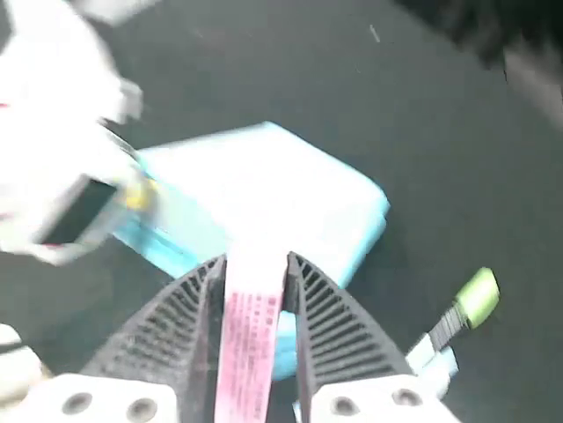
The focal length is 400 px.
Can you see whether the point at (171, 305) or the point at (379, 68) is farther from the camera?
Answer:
The point at (379, 68)
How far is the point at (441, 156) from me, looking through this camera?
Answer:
About 374 millimeters
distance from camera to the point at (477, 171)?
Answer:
About 370 millimeters
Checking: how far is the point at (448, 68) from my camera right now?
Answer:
About 415 millimeters
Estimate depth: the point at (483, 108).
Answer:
About 398 millimeters
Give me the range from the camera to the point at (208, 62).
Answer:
About 396 millimeters
